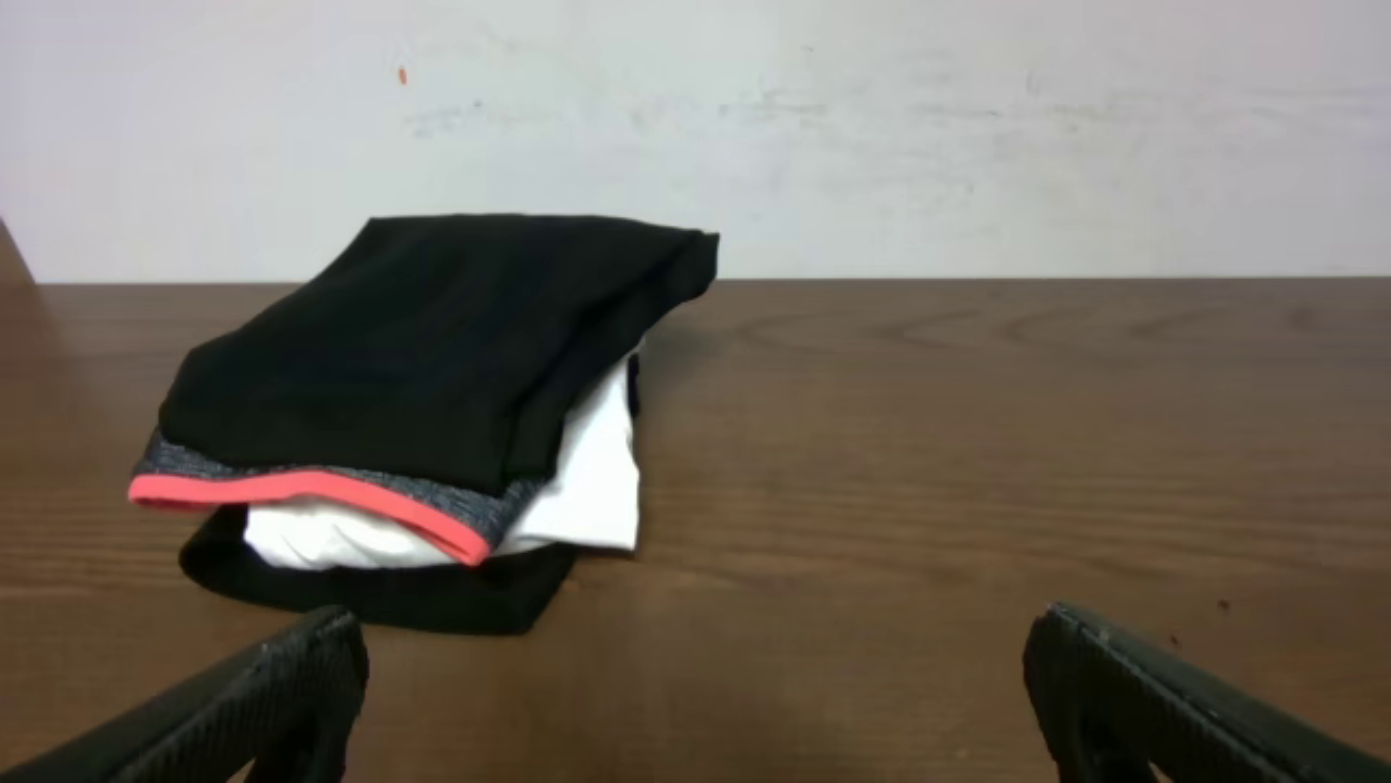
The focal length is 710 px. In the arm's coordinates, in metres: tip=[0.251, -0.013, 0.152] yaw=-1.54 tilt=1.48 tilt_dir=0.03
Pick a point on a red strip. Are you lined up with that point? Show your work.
Red strip: pixel (157, 490)
Spot straight below the gripper: below the picture
Gap right in the picture ~ -0.220 m
Gap up in the picture ~ 0.160 m
Picture right, in the arm's axes = (cos(yaw), sin(yaw)) = (cos(-1.54), sin(-1.54)) = (0.031, -1.000)
Picture up, in the arm's axes = (-sin(yaw), cos(yaw)) = (1.000, 0.031)
Move = gap right * picture right + gap up * picture up = -0.220 * (0.031, -1.000) + 0.160 * (1.000, 0.031) = (0.153, 0.225) m
New position = tip + move = (0.251, -0.013) + (0.153, 0.225) = (0.404, 0.212) m
Length of the move = sqrt(0.153**2 + 0.225**2) = 0.272 m
Lined up (within 0.02 m)? 0.272 >= 0.02, so no
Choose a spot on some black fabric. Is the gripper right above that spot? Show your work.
Black fabric: pixel (414, 370)
Spot straight below the gripper: below the picture
Gap right in the picture ~ -0.118 m
Gap up in the picture ~ 0.192 m
Picture right, in the arm's axes = (cos(yaw), sin(yaw)) = (cos(-1.54), sin(-1.54)) = (0.031, -1.000)
Picture up, in the arm's axes = (-sin(yaw), cos(yaw)) = (1.000, 0.031)
Move = gap right * picture right + gap up * picture up = -0.118 * (0.031, -1.000) + 0.192 * (1.000, 0.031) = (0.188, 0.124) m
New position = tip + move = (0.251, -0.013) + (0.188, 0.124) = (0.439, 0.111) m
Length of the move = sqrt(0.188**2 + 0.124**2) = 0.225 m
Lined up (within 0.02 m)? 0.225 >= 0.02, so no
